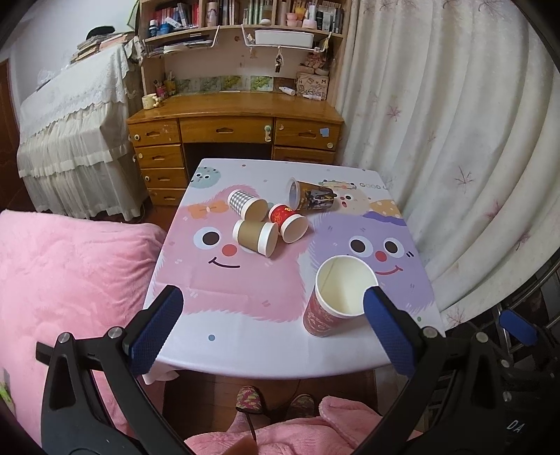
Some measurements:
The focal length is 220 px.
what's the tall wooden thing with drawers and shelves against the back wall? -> it's a wooden desk with shelves above it.
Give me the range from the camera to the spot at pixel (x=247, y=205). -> From where the picture was taken, the spot at pixel (x=247, y=205) is about 53.5cm away.
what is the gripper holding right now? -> nothing, it's empty
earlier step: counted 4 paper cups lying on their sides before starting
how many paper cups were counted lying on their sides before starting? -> 4 paper cups were counted lying on their sides.
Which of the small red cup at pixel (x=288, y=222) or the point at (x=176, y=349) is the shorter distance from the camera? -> Out of the small red cup at pixel (x=288, y=222) and the point at (x=176, y=349), closest to the camera is the point at (x=176, y=349).
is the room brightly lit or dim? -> brightly lit
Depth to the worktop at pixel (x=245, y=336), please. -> From the viewpoint of this photo, the worktop at pixel (x=245, y=336) is 38.1cm away.
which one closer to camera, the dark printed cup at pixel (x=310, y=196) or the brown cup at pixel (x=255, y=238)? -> Between the dark printed cup at pixel (x=310, y=196) and the brown cup at pixel (x=255, y=238), the one more in the foreground is the brown cup.
